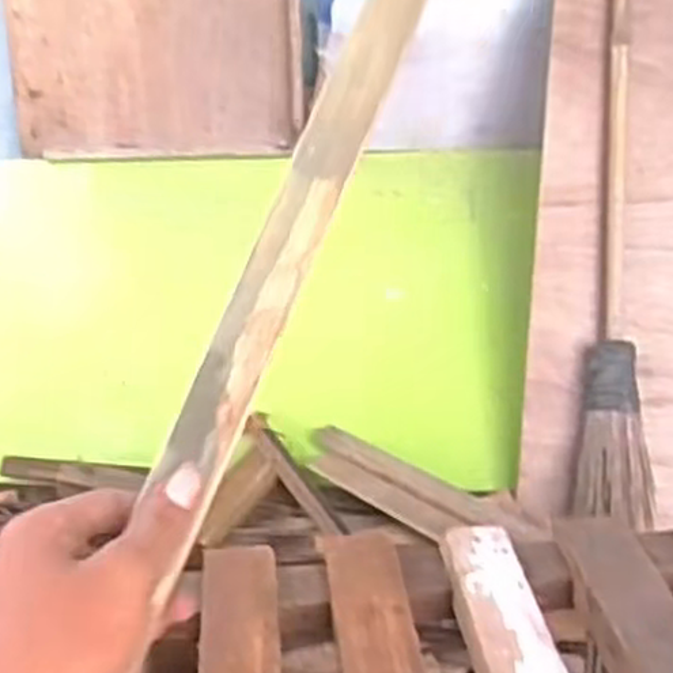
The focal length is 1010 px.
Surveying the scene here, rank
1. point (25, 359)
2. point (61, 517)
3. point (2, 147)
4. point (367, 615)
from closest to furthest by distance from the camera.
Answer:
point (61, 517) < point (367, 615) < point (25, 359) < point (2, 147)

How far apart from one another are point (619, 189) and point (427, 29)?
42.4 centimetres

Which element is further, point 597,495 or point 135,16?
point 135,16

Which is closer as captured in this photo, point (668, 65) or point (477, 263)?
point (668, 65)

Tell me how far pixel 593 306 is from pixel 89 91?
92.7cm

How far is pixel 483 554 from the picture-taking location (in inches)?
33.00

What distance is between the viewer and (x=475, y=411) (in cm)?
165.0

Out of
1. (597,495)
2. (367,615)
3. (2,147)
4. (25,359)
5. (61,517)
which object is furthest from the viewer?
(2,147)

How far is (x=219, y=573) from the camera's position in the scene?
0.819 m

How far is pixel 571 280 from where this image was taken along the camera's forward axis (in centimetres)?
148.6

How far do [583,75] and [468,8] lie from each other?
24.4 cm

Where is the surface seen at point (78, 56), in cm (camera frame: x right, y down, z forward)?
(-44.5, -48.2, 172.0)

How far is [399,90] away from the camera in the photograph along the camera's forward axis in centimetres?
171.5

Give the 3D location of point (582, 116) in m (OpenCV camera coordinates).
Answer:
(0.364, -0.327, 1.515)

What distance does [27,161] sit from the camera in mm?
1736

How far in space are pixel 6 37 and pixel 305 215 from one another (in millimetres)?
1512

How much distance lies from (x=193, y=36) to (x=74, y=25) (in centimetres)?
20.8

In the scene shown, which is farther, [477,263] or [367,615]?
[477,263]

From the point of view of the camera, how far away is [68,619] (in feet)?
1.134

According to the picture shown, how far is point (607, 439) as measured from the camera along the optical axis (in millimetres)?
1422

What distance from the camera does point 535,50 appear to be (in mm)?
1627

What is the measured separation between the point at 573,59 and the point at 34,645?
4.509 feet

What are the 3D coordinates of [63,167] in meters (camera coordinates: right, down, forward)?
(-0.467, -0.288, 1.707)
